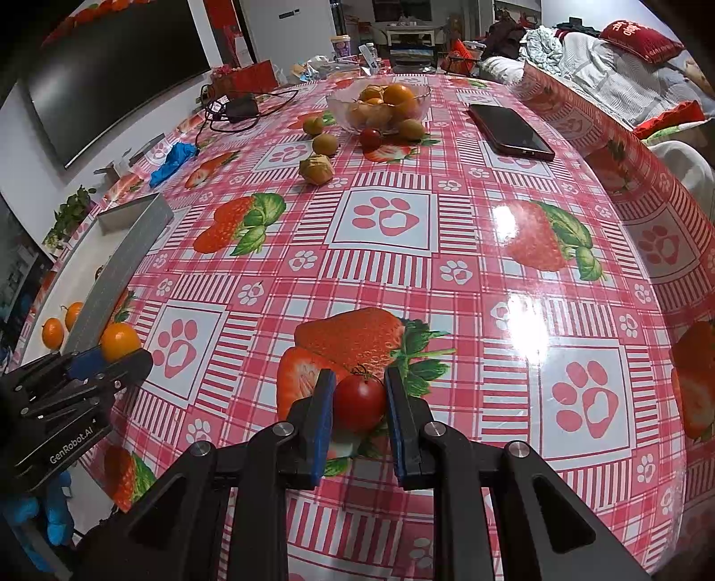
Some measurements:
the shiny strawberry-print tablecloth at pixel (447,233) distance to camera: 0.174 m
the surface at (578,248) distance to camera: 0.153 m
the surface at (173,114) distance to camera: 1.572 m
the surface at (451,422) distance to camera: 0.113 m
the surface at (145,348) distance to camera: 0.158 m
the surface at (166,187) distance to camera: 0.313 m
